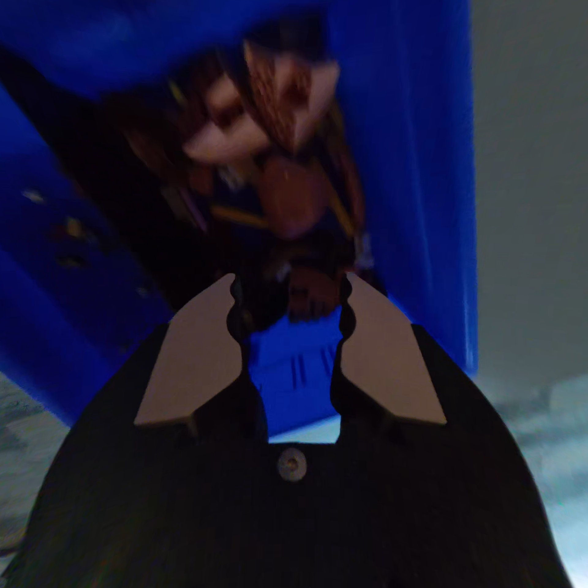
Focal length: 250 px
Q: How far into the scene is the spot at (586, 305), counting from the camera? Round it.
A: 24 centimeters.
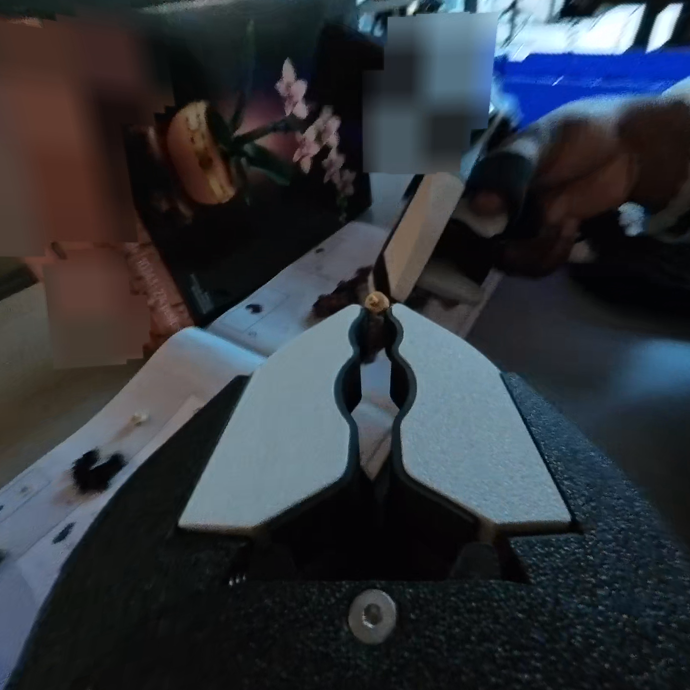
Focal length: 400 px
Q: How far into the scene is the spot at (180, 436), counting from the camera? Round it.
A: 8 centimeters.
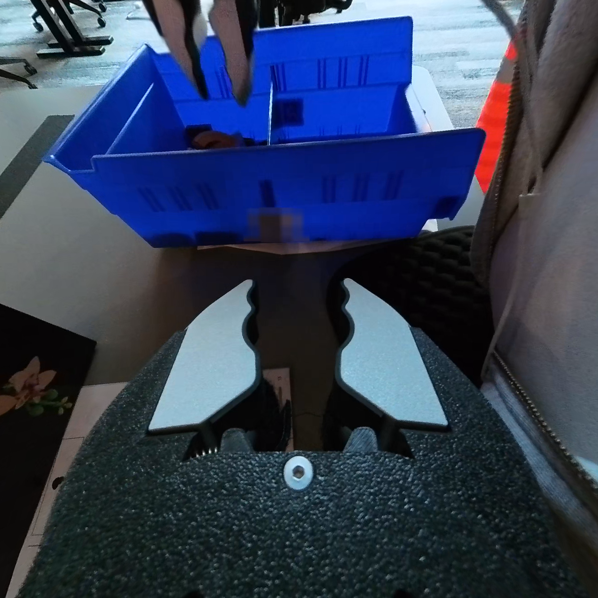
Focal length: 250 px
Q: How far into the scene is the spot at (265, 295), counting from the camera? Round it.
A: 23 centimeters.
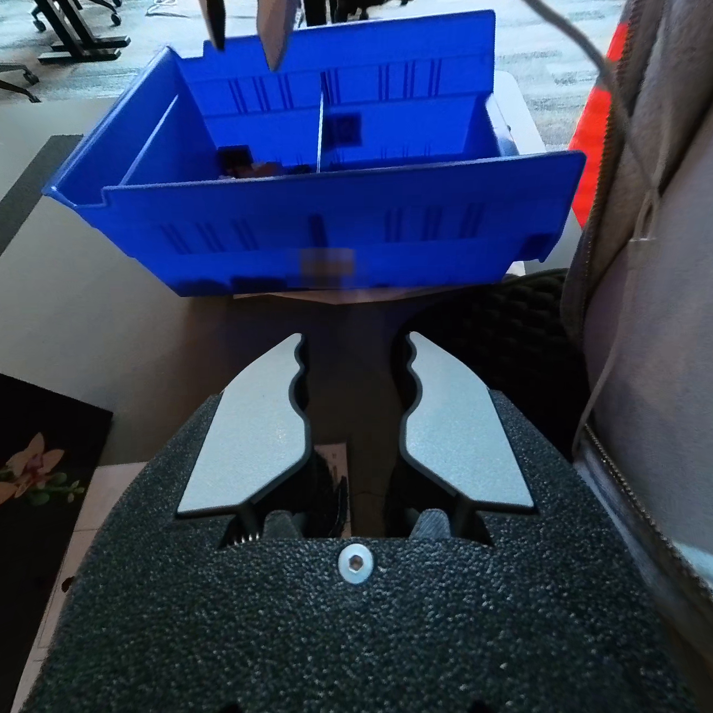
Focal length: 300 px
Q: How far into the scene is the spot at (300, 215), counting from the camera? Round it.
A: 17 centimeters.
